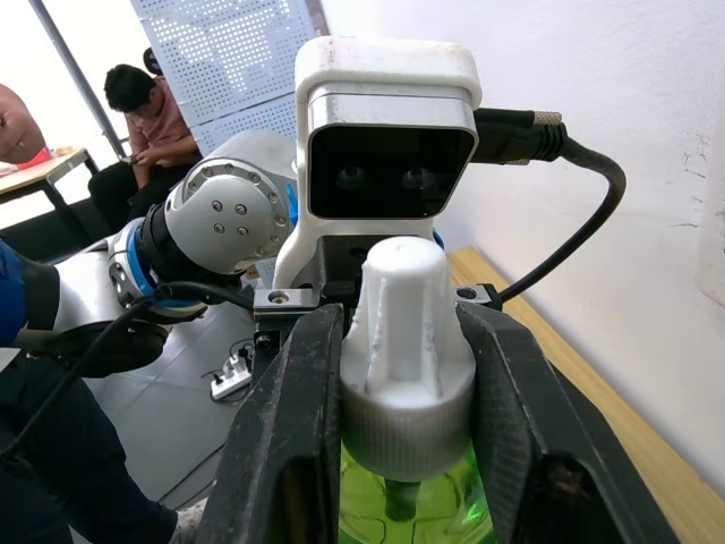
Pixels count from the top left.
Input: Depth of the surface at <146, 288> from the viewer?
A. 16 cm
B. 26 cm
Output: B
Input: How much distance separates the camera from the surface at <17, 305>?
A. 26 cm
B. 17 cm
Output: A
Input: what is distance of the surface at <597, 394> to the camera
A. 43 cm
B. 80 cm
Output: A
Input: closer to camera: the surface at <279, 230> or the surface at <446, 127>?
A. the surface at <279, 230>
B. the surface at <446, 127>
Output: B
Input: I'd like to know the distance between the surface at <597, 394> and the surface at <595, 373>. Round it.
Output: 3 cm
